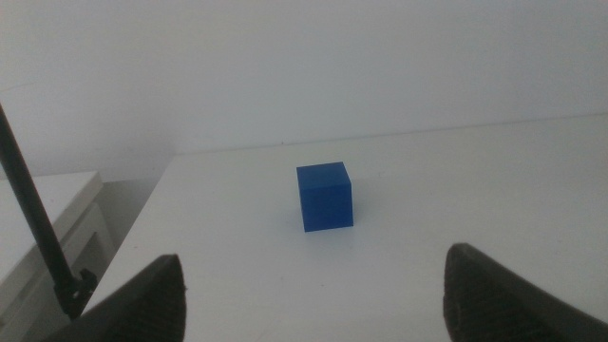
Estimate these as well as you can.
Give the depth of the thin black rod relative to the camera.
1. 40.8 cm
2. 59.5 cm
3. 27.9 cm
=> 1. 40.8 cm
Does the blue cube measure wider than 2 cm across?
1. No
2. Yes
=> 2. Yes
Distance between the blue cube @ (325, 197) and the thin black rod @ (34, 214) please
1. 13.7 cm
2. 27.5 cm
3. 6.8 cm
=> 2. 27.5 cm
